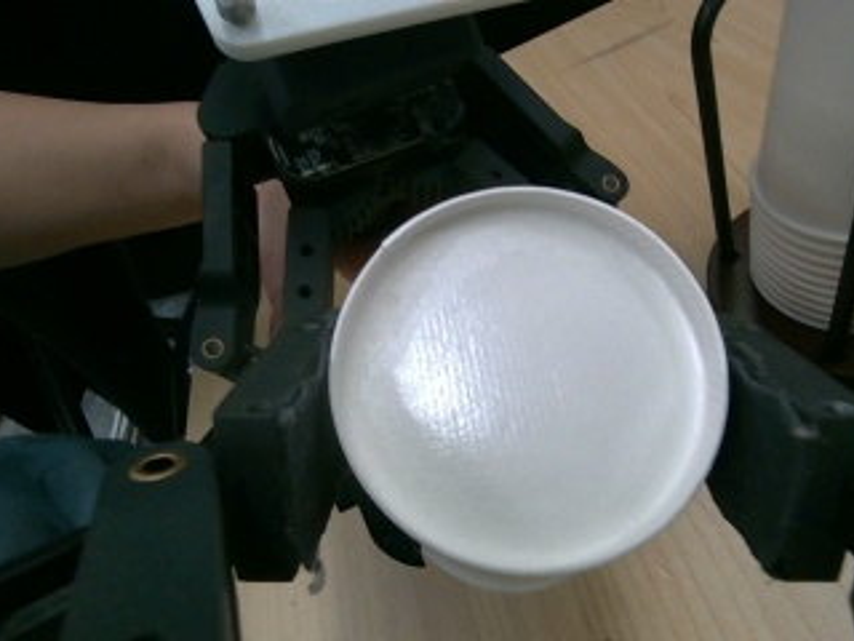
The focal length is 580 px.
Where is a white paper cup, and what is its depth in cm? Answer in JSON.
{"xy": [529, 383], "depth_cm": 7.9}
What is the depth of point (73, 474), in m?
0.295
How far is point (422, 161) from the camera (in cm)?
14.5
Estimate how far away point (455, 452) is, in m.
0.076
